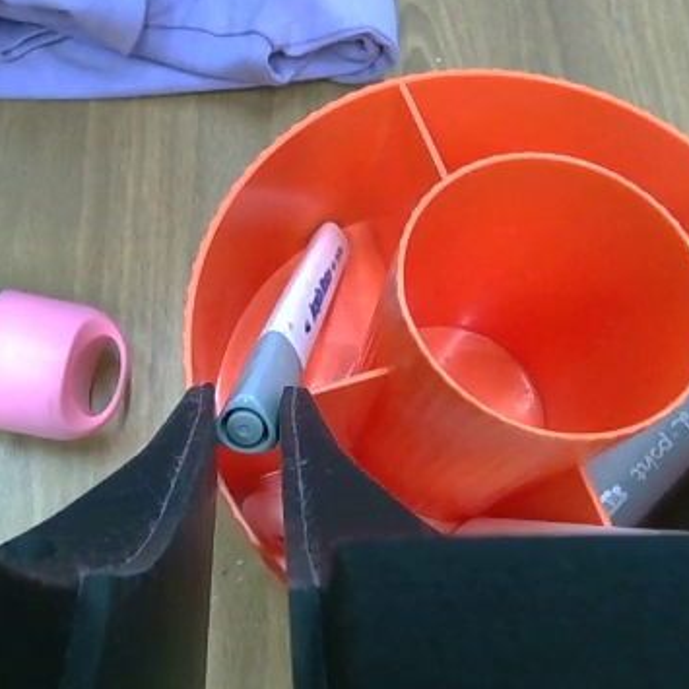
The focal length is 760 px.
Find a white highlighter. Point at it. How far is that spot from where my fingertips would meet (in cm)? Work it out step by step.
Where the fingertips would meet: at (249, 406), depth ≈ 14.9 cm
White highlighter: at (247, 427), depth ≈ 14.1 cm
Forward = object depth - fingertip depth = 14.1 - 14.9 = -0.8 cm
Right of the fingertips ≈ 0.0 cm
Down from the fingertips ≈ 0.3 cm
Distance = √(forward² + right² + down²) = √((-0.8)² + 0.0² + 0.3²) = 0.9 cm
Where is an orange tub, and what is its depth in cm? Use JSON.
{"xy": [363, 160], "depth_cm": 20.6}
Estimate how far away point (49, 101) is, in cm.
29.7
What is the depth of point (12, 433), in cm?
25.1
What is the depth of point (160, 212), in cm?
28.2
